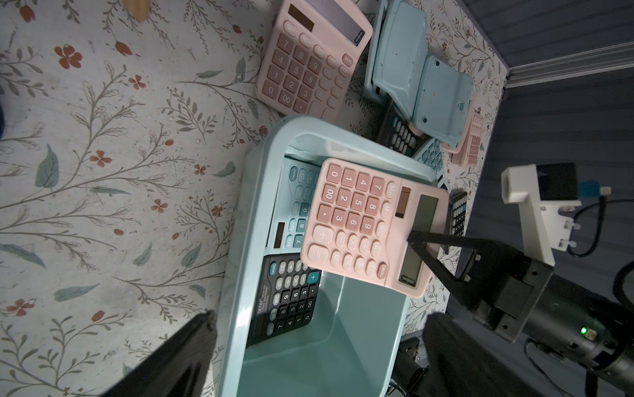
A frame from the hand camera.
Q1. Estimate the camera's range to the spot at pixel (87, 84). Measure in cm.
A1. 19.5

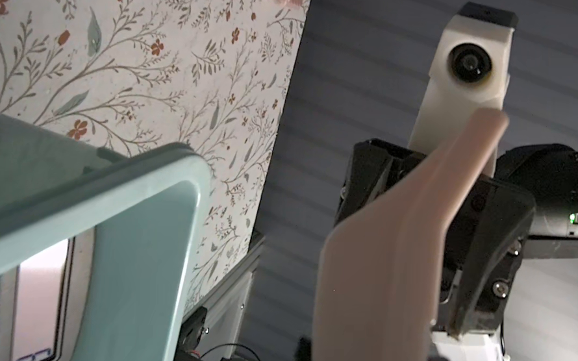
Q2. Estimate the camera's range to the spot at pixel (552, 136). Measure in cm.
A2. 64.2

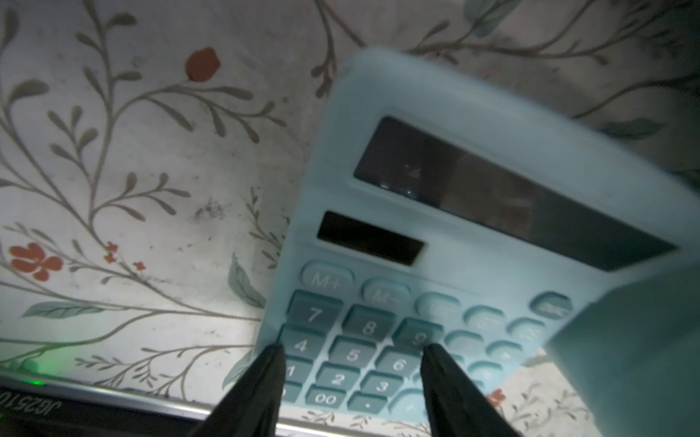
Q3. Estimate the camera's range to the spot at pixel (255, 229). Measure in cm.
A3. 9.8

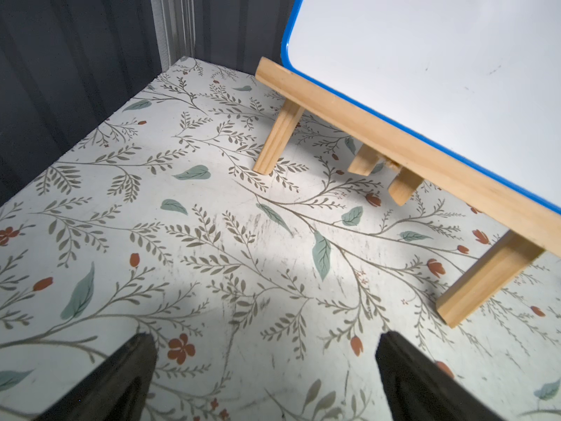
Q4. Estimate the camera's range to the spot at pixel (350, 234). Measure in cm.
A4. 20.5

